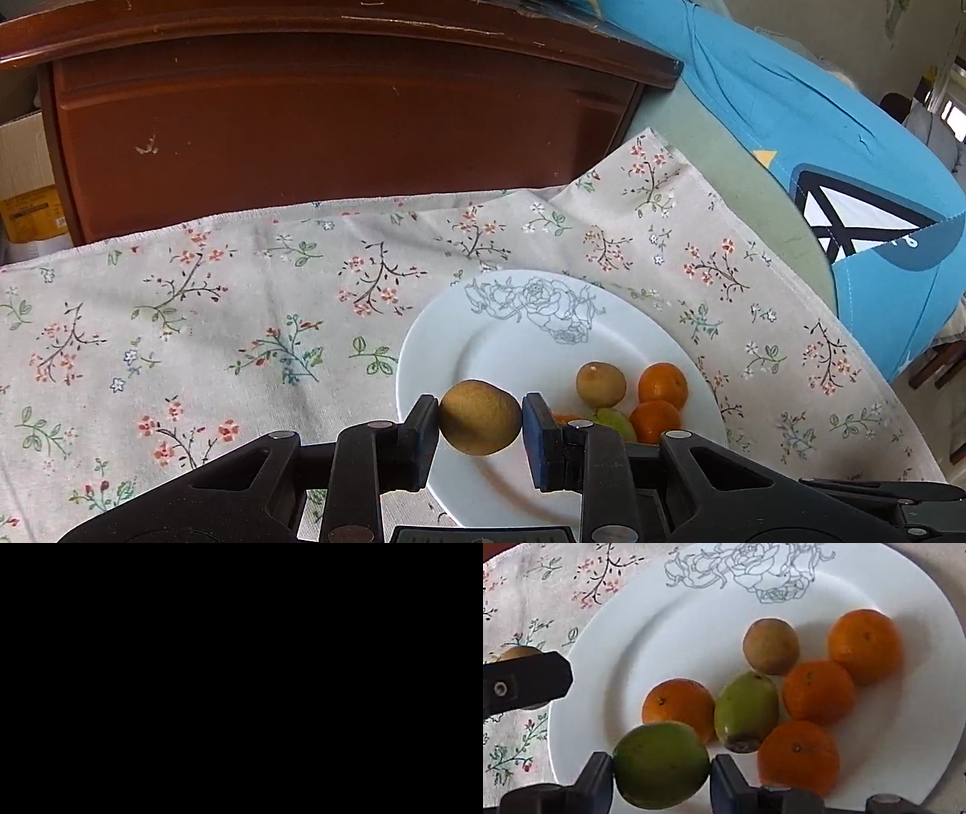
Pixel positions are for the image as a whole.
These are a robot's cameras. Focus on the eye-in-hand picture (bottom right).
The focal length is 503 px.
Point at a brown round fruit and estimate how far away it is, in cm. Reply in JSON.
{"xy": [772, 647], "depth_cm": 21.7}
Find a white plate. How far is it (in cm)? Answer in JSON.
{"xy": [922, 599], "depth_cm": 21.4}
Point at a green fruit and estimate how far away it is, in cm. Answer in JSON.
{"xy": [661, 766], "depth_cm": 13.4}
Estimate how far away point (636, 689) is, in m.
0.26
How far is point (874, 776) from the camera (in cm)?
17.5
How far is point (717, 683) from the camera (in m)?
0.24
